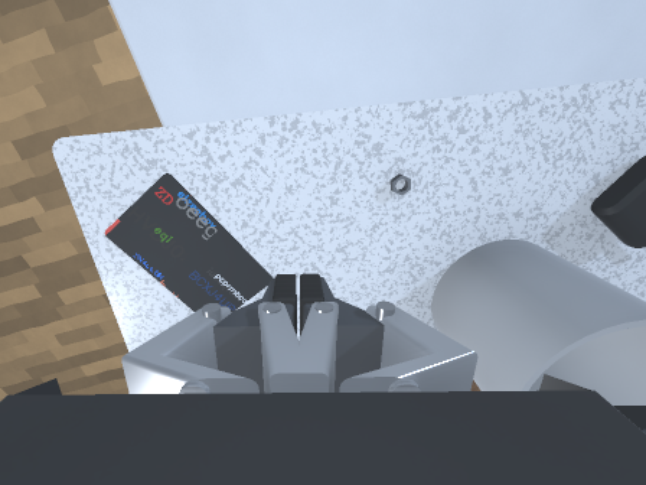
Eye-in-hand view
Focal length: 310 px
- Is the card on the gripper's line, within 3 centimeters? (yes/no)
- no
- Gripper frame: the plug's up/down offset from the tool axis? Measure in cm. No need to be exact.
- up: 2 centimeters
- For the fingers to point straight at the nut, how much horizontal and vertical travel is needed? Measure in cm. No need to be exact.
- right: 6 centimeters, up: 3 centimeters
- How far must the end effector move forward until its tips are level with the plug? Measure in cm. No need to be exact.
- about 7 centimeters
